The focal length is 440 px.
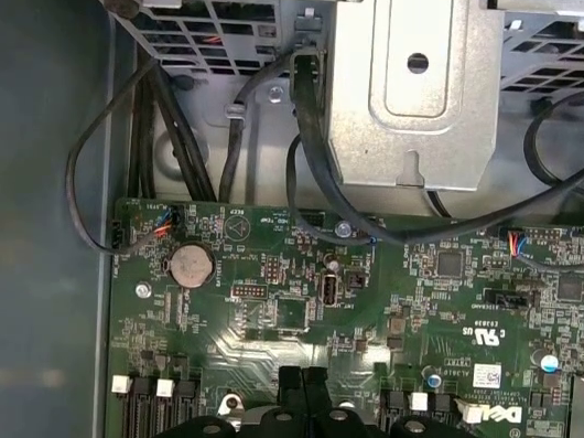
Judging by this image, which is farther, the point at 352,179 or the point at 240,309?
the point at 240,309

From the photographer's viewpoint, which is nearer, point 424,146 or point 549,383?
point 424,146

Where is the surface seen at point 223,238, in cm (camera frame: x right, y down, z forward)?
(-3.3, 1.0, 21.0)

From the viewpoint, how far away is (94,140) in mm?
187

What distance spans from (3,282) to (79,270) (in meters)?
0.051

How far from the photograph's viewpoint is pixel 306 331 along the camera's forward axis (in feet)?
0.694

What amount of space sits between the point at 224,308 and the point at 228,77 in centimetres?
11.3

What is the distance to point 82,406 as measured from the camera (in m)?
0.194

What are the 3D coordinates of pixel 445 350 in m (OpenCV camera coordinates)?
(0.074, 0.063, 0.212)

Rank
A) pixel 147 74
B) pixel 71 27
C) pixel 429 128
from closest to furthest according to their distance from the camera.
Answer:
pixel 429 128
pixel 71 27
pixel 147 74

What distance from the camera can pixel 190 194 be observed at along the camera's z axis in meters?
0.220

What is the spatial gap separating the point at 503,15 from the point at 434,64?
0.080ft

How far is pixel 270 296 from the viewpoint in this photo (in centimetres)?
21.1

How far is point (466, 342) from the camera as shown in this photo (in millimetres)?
212

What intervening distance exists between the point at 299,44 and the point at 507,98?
0.121 meters

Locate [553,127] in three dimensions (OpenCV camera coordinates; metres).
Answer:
(0.132, -0.046, 0.223)

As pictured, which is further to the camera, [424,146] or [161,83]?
[161,83]

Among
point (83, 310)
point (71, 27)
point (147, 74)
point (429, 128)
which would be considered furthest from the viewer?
point (147, 74)

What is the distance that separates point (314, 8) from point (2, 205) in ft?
0.369

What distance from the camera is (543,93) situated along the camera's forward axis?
8.34 inches

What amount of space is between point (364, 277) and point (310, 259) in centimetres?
2.7

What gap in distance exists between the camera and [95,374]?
0.205m

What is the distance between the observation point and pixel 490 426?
21.4cm
